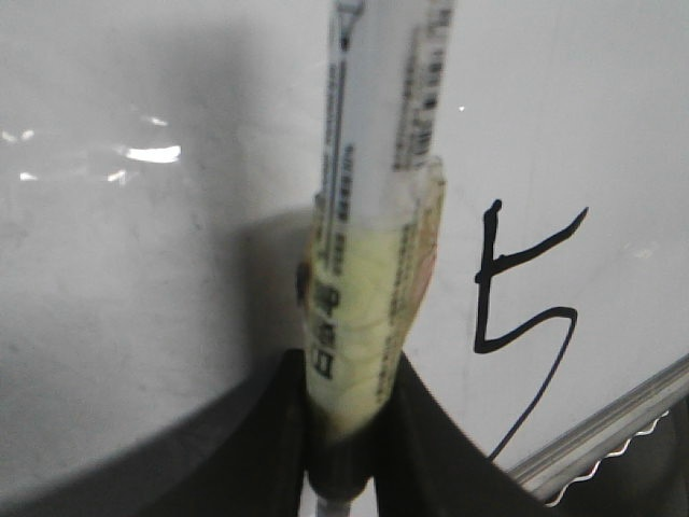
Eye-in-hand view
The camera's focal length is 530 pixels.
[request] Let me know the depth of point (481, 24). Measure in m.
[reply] Depth: 0.132 m.
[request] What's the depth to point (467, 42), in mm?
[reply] 131 mm from the camera.
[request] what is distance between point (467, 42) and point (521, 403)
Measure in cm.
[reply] About 12.2 cm apart.
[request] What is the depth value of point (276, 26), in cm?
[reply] That's 10.3 cm.
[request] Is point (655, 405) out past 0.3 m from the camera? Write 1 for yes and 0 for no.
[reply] 0
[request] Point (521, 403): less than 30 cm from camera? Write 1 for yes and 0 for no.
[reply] 1
